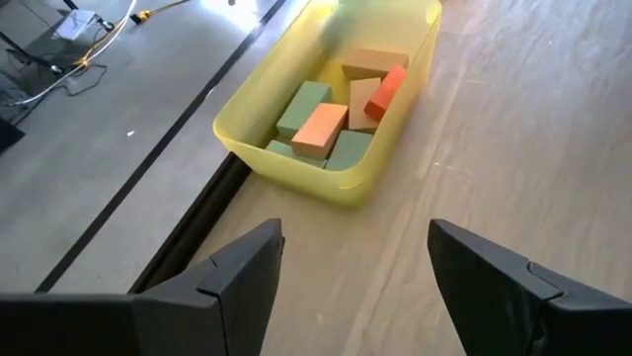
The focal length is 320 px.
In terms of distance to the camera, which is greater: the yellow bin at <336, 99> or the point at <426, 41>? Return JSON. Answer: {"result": "yellow bin at <336, 99>"}
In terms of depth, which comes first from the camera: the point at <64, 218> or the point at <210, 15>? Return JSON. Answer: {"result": "point at <64, 218>"}
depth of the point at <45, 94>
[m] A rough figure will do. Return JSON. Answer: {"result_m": 2.2}
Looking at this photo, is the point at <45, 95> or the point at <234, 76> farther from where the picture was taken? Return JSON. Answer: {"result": "point at <45, 95>"}
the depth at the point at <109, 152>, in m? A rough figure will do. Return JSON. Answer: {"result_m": 1.7}
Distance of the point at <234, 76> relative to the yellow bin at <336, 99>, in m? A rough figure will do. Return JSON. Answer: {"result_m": 1.7}
